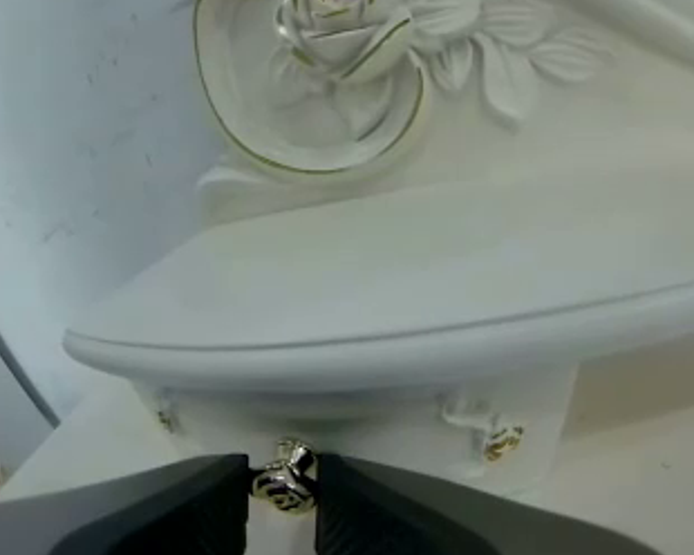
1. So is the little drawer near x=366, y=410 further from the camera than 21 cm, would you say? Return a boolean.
false
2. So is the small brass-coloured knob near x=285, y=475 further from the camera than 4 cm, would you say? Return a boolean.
true
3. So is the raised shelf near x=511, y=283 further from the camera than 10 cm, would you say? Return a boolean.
false
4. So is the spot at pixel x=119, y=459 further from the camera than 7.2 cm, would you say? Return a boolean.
true
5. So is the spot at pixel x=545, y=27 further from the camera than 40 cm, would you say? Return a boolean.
false
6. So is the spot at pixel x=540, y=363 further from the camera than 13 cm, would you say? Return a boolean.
false
